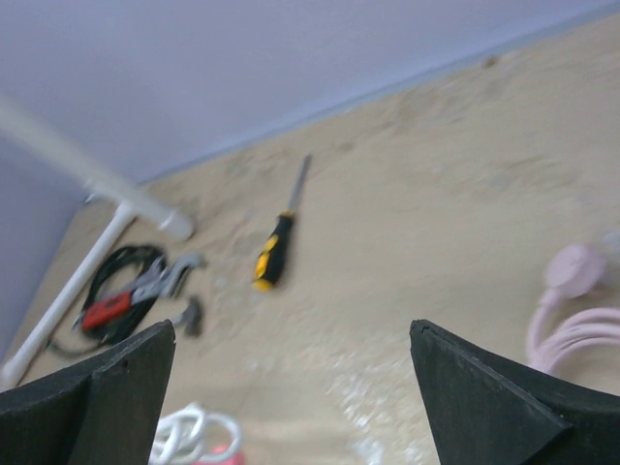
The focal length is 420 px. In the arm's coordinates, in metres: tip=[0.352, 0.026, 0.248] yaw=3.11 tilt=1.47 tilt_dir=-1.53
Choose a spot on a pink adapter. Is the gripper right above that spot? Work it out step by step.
Pink adapter: pixel (600, 326)
Where the gripper would land: (469, 431)
Offset right in the image ~ 0.103 m
Offset up in the image ~ 0.054 m
Image right, in the arm's axes = (cos(yaw), sin(yaw)) = (cos(3.11), sin(3.11)) = (-1.000, 0.032)
Image up, in the arm's axes = (-sin(yaw), cos(yaw)) = (-0.032, -1.000)
Move = offset right * image right + offset up * image up = 0.103 * (-1.000, 0.032) + 0.054 * (-0.032, -1.000) = (-0.105, -0.051) m
Target = tip + move = (0.352, 0.026) + (-0.105, -0.051) = (0.247, -0.025) m
Distance to move = sqrt((-0.105)**2 + (-0.051)**2) = 0.117 m
Lined up (within 0.02 m)? 0.117 >= 0.02, so no
